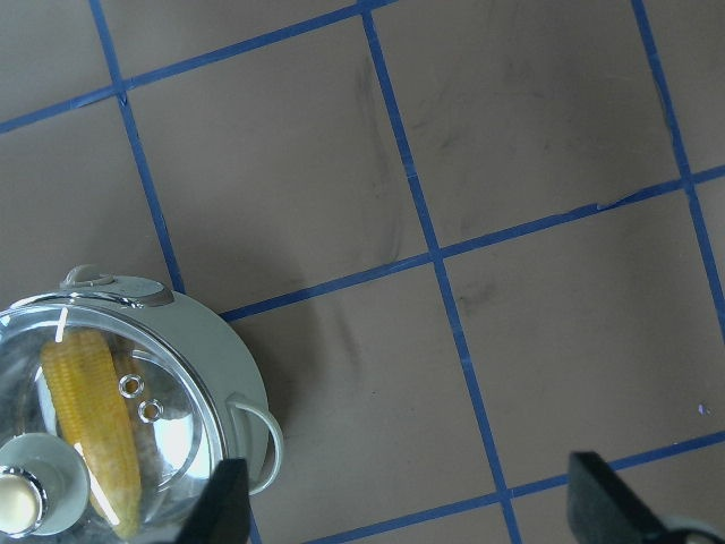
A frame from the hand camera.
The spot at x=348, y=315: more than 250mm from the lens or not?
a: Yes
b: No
a
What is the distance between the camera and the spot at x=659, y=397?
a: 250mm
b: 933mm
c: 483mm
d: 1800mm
c
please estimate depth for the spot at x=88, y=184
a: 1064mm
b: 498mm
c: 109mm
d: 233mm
b
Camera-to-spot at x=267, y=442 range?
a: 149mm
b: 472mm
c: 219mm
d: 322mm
b
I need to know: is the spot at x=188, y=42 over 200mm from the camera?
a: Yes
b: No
a
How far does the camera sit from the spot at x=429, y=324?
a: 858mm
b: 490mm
b
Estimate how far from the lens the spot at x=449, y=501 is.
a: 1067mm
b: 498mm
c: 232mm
b
